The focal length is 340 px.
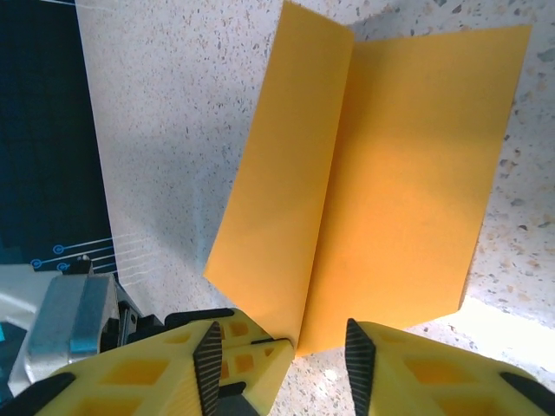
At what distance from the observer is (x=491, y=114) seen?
10.9cm

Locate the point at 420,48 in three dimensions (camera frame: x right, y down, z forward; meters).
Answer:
(0.052, -0.060, 0.123)

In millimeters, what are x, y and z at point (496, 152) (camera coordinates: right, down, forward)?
(71, -19, 110)

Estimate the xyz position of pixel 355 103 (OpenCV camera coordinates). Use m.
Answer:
(0.034, -0.048, 0.149)

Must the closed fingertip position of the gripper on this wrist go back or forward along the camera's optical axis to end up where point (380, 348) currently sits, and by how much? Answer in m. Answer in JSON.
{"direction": "back", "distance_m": 0.022}

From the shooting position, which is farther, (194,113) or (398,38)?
(194,113)

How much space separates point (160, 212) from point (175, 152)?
9.8cm

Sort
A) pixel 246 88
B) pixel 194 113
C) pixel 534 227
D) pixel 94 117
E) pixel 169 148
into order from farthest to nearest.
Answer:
1. pixel 94 117
2. pixel 169 148
3. pixel 194 113
4. pixel 246 88
5. pixel 534 227

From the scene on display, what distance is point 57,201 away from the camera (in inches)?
24.59

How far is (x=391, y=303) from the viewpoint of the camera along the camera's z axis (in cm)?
15.2

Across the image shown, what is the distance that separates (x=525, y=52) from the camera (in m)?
0.10

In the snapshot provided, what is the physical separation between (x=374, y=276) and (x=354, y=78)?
8.9 cm

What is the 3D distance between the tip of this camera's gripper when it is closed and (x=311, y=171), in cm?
7.1

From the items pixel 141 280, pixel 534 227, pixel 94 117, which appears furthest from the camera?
pixel 94 117

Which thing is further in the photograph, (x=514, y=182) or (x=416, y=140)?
(x=416, y=140)

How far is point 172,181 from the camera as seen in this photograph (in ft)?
1.13

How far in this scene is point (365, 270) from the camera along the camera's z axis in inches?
6.32

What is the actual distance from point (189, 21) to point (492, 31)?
0.22 meters

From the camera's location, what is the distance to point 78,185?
63.8cm

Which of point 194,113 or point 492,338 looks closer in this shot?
point 492,338

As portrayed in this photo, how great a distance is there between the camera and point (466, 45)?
4.36 inches

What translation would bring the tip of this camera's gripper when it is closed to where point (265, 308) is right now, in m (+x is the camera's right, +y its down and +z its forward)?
(-0.008, 0.011, 0.068)

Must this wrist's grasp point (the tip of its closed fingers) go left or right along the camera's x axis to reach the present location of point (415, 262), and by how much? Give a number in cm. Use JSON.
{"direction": "right", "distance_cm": 5.5}

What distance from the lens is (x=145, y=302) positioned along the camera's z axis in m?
0.54

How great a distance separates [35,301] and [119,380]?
90mm

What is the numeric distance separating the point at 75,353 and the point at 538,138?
0.17m

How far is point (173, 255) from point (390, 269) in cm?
29.1
